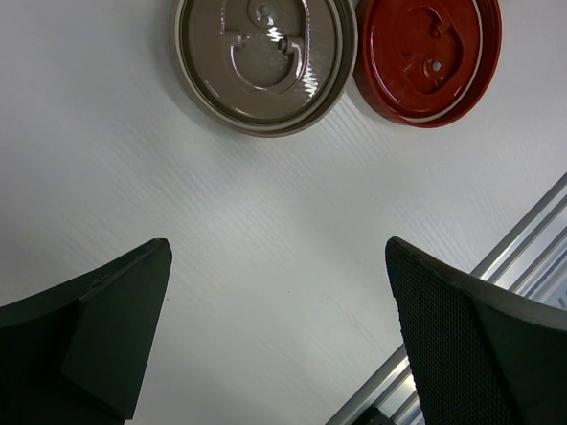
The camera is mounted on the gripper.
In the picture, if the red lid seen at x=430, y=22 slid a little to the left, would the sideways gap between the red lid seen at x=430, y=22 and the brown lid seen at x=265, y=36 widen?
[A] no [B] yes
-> A
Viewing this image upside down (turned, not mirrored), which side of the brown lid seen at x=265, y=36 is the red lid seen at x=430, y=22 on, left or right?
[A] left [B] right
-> A
